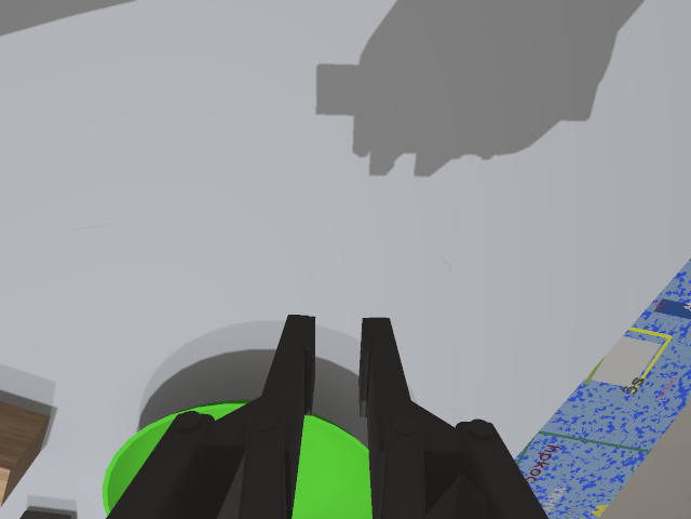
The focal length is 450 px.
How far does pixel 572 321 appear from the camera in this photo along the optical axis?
274mm

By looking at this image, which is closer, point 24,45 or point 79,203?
point 24,45

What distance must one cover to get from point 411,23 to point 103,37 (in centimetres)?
13.8

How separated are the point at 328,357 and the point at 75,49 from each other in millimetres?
208

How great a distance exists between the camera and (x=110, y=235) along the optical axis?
0.243 m

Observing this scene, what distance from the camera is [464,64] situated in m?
0.209

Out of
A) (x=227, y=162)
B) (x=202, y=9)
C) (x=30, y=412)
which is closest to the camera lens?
(x=202, y=9)

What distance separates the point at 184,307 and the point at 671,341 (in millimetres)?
301

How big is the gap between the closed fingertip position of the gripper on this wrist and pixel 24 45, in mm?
199

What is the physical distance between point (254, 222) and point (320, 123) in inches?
2.47

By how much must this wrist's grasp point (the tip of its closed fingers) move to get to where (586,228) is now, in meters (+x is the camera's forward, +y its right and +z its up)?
(0.112, 0.135, 0.044)

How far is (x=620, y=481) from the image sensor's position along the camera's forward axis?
34.1 centimetres

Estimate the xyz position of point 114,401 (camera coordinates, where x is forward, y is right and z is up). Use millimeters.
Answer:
(295, -151, -93)

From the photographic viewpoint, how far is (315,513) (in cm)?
33.6

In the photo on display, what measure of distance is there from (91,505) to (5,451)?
10.0cm

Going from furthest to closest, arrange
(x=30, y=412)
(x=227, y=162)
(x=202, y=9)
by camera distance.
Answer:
(x=30, y=412) → (x=227, y=162) → (x=202, y=9)

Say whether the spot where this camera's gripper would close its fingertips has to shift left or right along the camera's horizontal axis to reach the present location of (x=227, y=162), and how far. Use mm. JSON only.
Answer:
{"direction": "left", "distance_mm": 57}

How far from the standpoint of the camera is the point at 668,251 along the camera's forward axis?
25.5 centimetres

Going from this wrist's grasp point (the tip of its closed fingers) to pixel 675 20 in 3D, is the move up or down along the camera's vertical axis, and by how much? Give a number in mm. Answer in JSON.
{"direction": "up", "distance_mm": 135}

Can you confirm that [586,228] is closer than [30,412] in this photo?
Yes

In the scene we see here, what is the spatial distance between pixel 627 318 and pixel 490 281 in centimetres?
9.2

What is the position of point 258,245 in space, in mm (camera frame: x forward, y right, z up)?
(248, -48, 7)

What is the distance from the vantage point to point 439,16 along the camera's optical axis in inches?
7.89

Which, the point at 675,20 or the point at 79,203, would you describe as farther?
the point at 79,203

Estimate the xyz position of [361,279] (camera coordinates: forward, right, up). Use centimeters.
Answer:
(25.9, 0.9, -1.1)

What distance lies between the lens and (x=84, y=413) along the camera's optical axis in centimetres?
29.9

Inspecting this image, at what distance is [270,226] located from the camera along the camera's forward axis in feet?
0.797
